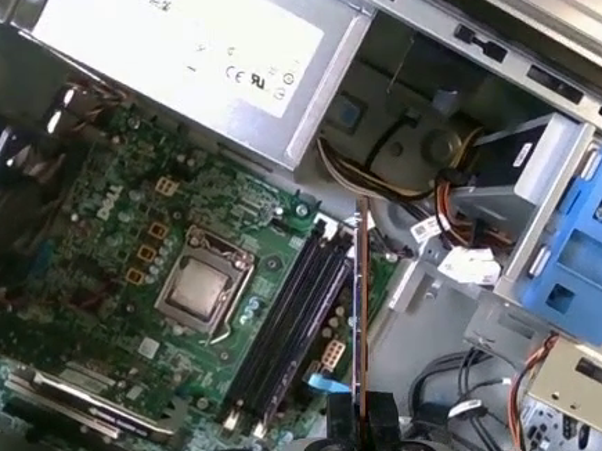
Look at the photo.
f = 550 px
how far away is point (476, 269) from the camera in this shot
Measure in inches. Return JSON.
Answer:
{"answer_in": 10.8}
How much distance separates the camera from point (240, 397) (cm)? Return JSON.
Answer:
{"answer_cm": 38.8}
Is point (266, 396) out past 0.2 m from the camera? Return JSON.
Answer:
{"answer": true}
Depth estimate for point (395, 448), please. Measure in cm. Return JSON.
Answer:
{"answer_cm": 11.9}
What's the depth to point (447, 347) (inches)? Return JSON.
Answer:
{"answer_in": 16.1}
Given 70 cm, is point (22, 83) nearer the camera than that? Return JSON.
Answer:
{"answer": true}
